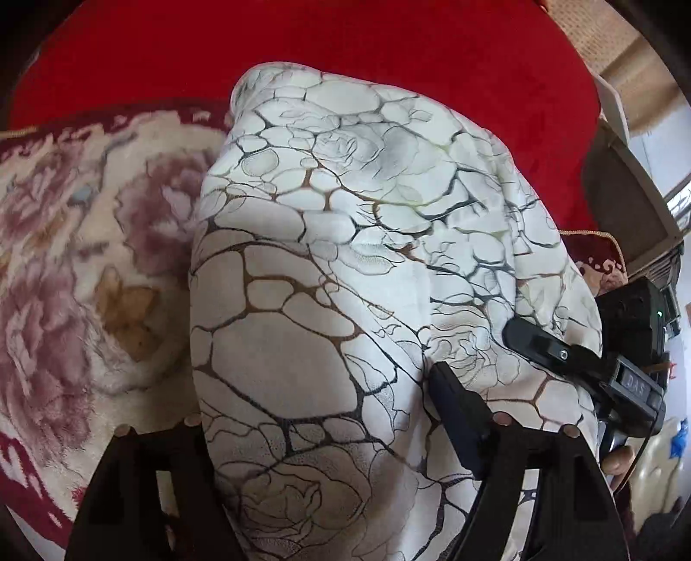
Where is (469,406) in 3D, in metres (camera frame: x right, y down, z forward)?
(0.046, 0.041, 0.085)

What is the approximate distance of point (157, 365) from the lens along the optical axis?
12.4 centimetres

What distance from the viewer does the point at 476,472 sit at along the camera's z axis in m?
0.063

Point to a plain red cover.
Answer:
(389, 43)

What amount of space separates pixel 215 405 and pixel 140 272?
12.9cm

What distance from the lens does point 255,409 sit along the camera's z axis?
69 millimetres

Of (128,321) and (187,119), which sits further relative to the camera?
(187,119)

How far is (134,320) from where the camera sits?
12.6 centimetres

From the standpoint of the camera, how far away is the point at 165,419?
113 mm

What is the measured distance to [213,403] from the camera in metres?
0.069

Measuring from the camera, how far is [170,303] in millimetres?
141

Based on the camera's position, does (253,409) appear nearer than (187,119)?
Yes

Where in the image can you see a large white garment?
(346, 268)

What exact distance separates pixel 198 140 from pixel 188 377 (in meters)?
0.215

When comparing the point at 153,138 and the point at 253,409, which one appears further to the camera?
the point at 153,138

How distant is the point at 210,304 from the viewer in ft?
0.262

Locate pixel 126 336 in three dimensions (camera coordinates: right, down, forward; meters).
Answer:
(-0.133, 0.025, 0.120)

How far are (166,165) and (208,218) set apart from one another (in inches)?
6.01

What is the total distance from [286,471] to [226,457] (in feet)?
0.060
